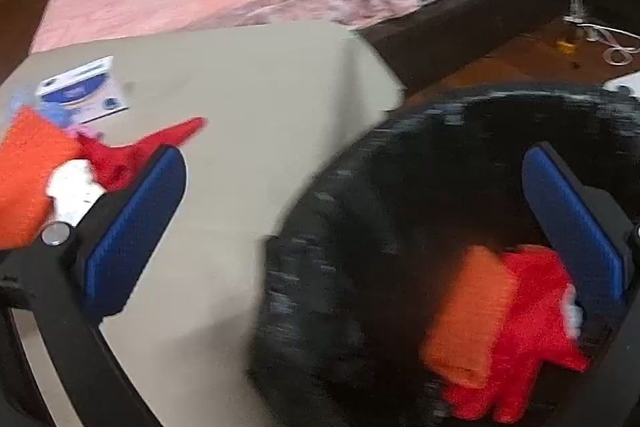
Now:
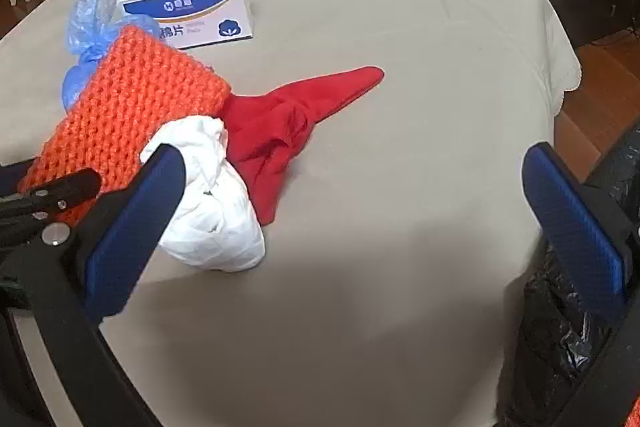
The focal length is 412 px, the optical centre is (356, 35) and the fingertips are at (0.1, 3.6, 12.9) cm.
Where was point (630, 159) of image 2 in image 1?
[341, 174]
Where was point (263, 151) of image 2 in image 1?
[115, 175]
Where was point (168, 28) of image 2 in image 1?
[71, 109]
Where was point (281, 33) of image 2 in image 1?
[147, 102]
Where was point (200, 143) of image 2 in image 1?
[74, 175]
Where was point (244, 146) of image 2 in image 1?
[103, 174]
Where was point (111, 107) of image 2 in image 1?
[13, 163]
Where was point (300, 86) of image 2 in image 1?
[151, 136]
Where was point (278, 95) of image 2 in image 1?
[136, 144]
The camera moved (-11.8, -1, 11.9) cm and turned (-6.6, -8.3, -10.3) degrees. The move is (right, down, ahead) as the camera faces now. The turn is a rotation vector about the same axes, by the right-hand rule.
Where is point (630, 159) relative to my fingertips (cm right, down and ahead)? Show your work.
Same point in image 1: (341, 174)
Lens distortion: too large to triangulate
Depth by eye ~ 17.7 cm
Right of the camera ~ 14.7 cm
Down from the camera ~ 6.6 cm
Offset = (right, down, depth) - fingertips = (14.7, 6.6, 17.7) - (0.1, 3.6, 12.9) = (14.6, 3.0, 4.8) cm
Between the fingers? no
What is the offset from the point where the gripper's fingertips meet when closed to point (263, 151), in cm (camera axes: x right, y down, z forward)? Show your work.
Same point in image 1: (115, 175)
Lens distortion: too large to triangulate
Depth by eye ~ 19.5 cm
Right of the camera ~ -4.6 cm
Down from the camera ~ 5.8 cm
Offset = (right, down, depth) - fingertips = (-4.6, 5.8, 19.5) - (0.1, 3.6, 12.9) = (-4.7, 2.2, 6.6) cm
Between the fingers? no
